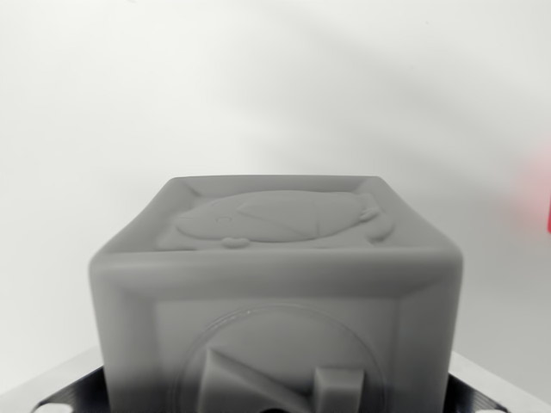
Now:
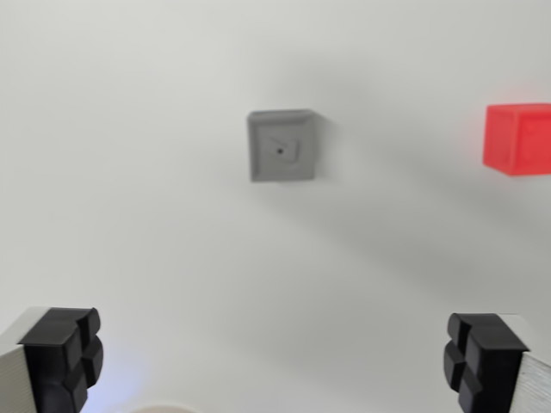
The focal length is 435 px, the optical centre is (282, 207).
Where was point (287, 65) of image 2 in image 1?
[195, 54]
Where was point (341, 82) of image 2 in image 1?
[297, 85]
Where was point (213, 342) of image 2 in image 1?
out of view
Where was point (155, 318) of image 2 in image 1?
out of view
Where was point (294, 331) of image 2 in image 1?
out of view
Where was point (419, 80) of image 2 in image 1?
[443, 83]
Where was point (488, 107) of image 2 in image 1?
out of view
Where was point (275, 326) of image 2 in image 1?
out of view
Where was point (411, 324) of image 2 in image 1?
out of view
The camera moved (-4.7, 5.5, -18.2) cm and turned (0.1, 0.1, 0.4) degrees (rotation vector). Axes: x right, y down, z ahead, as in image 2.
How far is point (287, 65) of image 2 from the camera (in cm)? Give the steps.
Match in image 1: (195, 54)
Lens distortion: small
Without the rotation = (195, 54) rotated by (-0.1, -0.1, -0.4) degrees = (193, 55)
Disparity in x = 193 - 287 = -94 px
Pixels from centre = 193 - 282 = -89 px
Depth = (focal length * move right - pixels from centre * move ahead) / disparity = (435 * (-4.7) - (-89) * (-18.2)) / (-94) = (-2044.5 - 1619.8) / (-94) = -3664.3 / (-94) = 39.0 cm
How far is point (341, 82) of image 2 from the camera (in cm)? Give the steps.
Match in image 1: (297, 85)
Lens distortion: small
Without the rotation = (297, 85) rotated by (-0.1, -0.1, -0.4) degrees = (295, 86)
Disparity in x = 295 - 341 = -46 px
Pixels from centre = 295 - 282 = 13 px
Depth = (focal length * move right - pixels from centre * move ahead) / disparity = (435 * (-4.7) - 13 * (-18.2)) / (-46) = (-2044.5 - (-236.6)) / (-46) = -1807.9 / (-46) = 39.3 cm
